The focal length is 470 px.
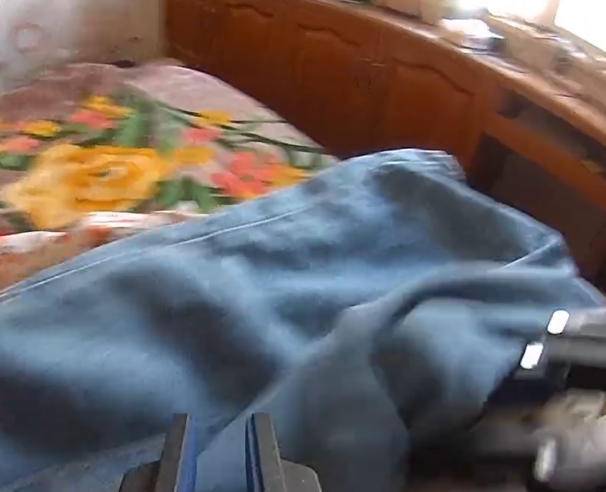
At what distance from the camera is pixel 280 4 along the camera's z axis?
141.3 centimetres

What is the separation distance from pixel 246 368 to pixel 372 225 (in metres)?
0.143

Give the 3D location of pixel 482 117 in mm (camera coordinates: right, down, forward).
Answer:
(483, -350, 1151)

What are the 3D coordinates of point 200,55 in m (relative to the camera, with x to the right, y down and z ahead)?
(-0.379, -0.774, 1.735)

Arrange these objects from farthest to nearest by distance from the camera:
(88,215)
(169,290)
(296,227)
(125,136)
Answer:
(125,136), (88,215), (296,227), (169,290)

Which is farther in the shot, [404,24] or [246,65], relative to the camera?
[246,65]

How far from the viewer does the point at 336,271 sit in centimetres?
25.0

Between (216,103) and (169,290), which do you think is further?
(216,103)

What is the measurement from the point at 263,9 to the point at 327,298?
150.0 cm

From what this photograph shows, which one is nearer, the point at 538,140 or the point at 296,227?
the point at 296,227

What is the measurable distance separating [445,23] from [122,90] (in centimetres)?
90.1

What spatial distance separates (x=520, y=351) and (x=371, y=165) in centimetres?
20.2

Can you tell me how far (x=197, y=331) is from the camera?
0.601 ft

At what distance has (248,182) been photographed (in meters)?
0.831

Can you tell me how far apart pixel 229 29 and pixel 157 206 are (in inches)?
44.85

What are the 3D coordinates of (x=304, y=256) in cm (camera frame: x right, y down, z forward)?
(0.1, 0.5, 24.5)

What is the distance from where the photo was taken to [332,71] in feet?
4.591

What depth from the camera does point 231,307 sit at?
0.639 feet

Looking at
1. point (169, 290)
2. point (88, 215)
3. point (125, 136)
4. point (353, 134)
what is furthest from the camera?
point (353, 134)

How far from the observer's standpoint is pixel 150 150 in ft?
2.798

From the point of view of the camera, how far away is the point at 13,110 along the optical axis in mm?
897

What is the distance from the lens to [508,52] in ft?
4.231

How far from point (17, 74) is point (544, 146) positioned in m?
1.725
